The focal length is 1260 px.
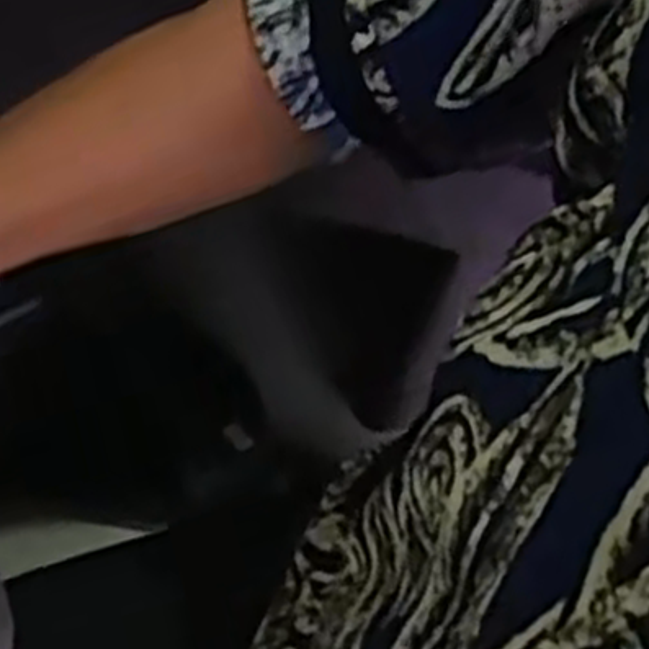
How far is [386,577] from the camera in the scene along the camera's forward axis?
1.213 feet

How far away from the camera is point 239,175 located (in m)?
0.449

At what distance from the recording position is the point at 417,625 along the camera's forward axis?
0.335m

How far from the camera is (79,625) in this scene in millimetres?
531

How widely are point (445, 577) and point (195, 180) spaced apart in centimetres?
18.2

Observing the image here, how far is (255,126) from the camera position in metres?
0.437

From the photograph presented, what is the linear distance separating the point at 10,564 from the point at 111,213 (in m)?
0.624

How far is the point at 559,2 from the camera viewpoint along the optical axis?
1.023 feet

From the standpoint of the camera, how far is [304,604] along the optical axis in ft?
1.493

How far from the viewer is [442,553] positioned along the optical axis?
319mm

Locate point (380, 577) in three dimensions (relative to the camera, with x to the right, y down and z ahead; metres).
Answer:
(0.015, 0.072, 0.376)

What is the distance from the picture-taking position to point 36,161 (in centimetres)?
41.8

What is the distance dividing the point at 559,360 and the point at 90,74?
21.7cm

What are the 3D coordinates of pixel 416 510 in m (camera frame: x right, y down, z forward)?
(0.023, 0.047, 0.337)

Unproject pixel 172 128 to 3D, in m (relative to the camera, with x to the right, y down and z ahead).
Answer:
(-0.052, -0.067, 0.425)
